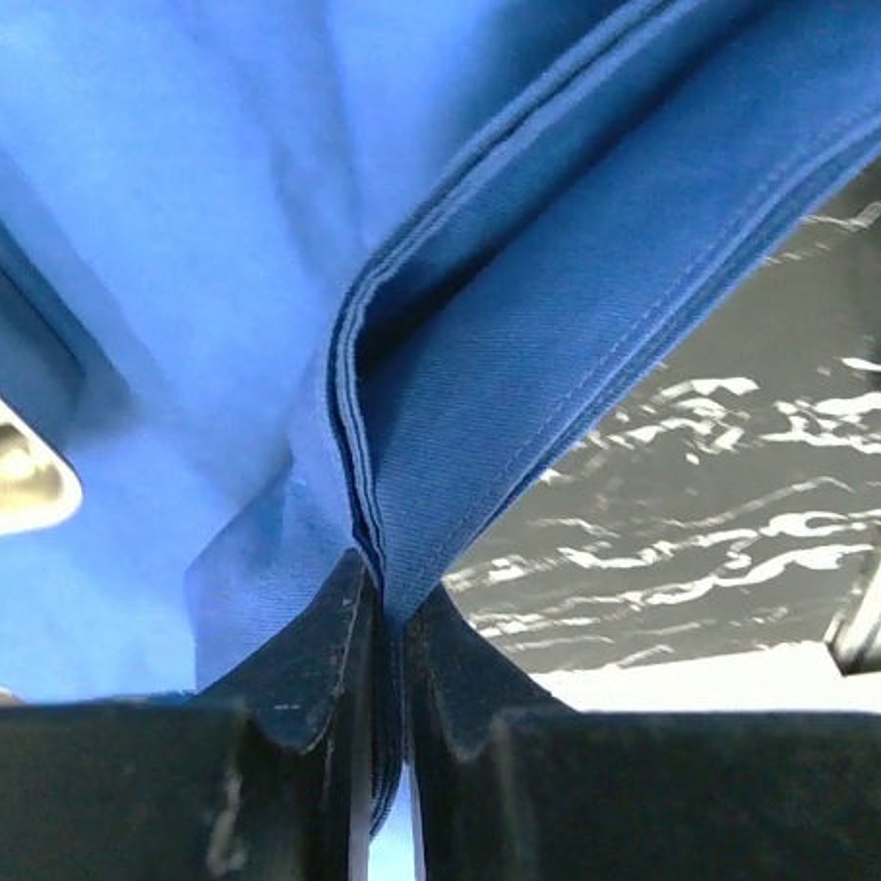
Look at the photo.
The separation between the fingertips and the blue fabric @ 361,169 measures 4.3 inches.
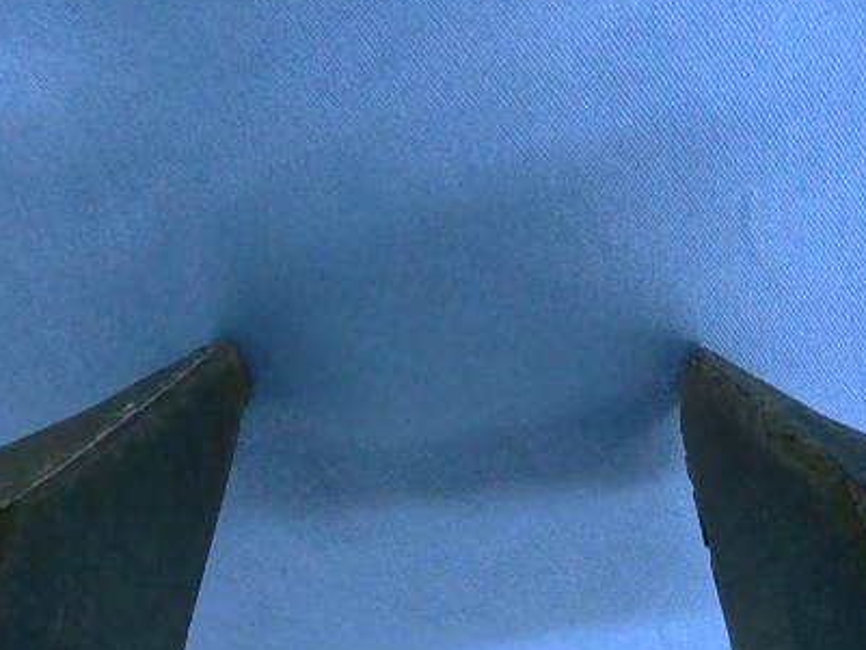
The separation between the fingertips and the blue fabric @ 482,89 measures 1.9 inches.
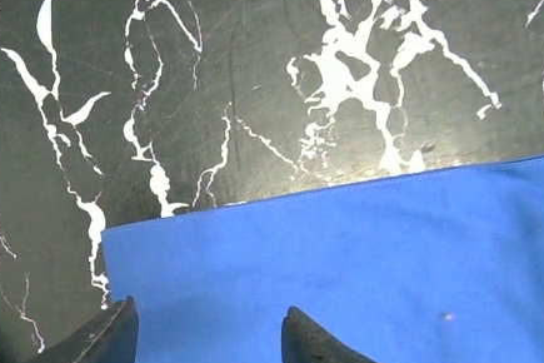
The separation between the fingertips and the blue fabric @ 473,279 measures 5.5 inches.
